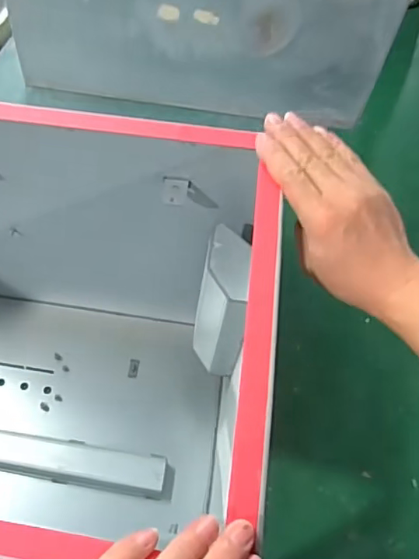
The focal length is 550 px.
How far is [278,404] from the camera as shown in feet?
4.39

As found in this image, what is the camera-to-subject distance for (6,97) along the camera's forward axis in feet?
2.83

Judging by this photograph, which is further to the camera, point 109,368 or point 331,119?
point 331,119

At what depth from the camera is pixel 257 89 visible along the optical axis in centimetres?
86.5

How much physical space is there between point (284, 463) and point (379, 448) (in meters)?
0.23

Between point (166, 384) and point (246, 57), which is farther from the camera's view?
point (246, 57)

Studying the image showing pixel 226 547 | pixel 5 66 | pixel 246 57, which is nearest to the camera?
pixel 226 547

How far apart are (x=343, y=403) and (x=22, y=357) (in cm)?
94.2

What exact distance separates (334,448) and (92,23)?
105.4cm

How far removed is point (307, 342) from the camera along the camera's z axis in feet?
4.50

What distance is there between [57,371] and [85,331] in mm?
59

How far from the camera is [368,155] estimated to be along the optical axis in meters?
2.07

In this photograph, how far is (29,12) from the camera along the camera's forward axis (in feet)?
2.51

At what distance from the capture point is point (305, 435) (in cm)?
132.8

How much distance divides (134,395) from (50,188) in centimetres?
25.8

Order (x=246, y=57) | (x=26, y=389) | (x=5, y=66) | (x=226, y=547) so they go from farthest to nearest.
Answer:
(x=5, y=66) → (x=246, y=57) → (x=26, y=389) → (x=226, y=547)

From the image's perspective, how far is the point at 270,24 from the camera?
759 mm

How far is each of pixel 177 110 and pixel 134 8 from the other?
181 millimetres

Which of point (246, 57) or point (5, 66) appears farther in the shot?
point (5, 66)

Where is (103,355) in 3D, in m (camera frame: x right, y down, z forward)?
(-0.127, 0.091, 0.631)

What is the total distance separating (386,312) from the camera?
363mm

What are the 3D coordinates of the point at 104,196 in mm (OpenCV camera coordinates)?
(-94, -73, 481)

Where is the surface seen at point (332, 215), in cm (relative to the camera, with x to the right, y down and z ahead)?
(7.6, -3.9, 36.2)
